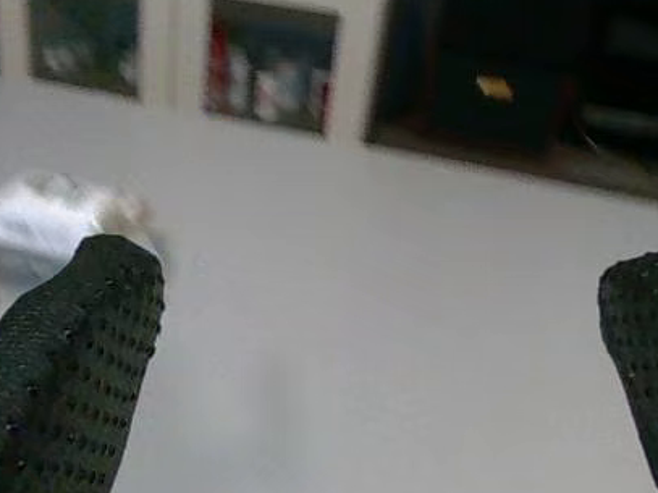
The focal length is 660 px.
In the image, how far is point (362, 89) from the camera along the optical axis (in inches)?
42.26

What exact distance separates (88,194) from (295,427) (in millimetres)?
195

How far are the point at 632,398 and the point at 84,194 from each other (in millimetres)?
366

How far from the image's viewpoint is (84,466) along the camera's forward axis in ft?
0.25

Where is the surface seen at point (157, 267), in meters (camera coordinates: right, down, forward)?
(-0.026, 0.003, 0.098)

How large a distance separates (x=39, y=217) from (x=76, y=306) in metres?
0.33

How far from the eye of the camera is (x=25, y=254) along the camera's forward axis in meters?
0.39

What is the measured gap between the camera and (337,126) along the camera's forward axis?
1109 millimetres

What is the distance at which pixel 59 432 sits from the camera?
6.8 centimetres

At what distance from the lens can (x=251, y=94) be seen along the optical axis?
1.18m

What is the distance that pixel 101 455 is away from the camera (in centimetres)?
8.0

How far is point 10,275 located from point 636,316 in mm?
402

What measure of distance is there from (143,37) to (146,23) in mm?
26

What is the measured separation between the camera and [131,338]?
89 millimetres

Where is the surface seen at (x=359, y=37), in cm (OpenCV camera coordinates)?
(5.0, -33.8, 104.3)

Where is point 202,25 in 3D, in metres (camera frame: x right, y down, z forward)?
(-0.214, -0.375, 1.088)

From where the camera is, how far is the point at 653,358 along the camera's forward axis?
3.43 inches
